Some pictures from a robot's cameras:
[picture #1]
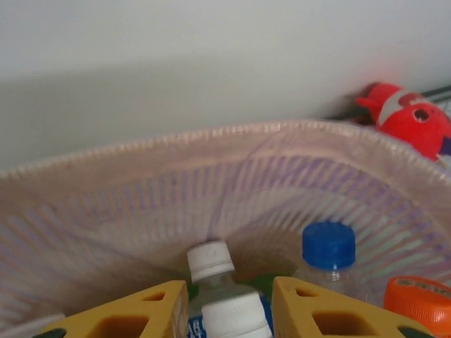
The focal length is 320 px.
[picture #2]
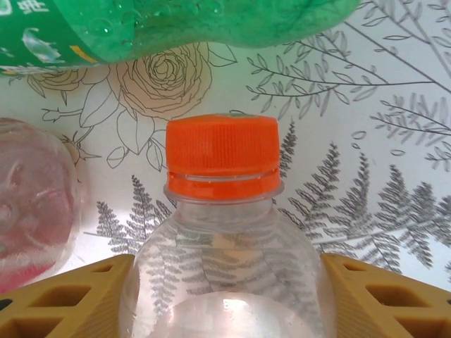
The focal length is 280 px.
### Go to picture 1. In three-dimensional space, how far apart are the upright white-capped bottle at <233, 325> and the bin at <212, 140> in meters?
0.085 metres

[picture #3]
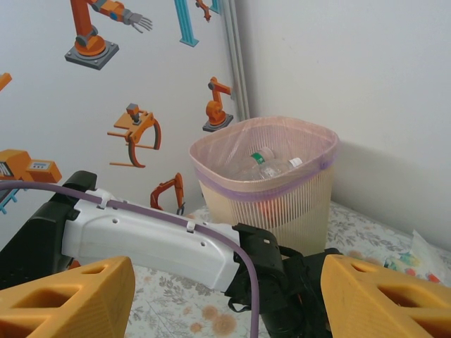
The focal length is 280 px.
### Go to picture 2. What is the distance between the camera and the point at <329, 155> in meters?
0.109 metres

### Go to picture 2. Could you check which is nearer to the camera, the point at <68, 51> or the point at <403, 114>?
The point at <68, 51>

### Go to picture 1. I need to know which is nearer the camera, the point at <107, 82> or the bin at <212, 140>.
The bin at <212, 140>

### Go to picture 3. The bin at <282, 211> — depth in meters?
0.452 metres

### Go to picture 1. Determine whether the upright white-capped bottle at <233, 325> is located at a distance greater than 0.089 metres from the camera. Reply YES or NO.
YES

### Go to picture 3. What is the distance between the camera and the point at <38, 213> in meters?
0.257 metres

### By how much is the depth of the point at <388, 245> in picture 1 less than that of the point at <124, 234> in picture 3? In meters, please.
0.103 metres

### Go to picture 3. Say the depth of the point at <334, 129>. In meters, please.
0.755 metres

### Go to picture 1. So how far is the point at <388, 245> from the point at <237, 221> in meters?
0.088 metres

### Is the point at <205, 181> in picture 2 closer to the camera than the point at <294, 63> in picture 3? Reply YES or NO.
YES

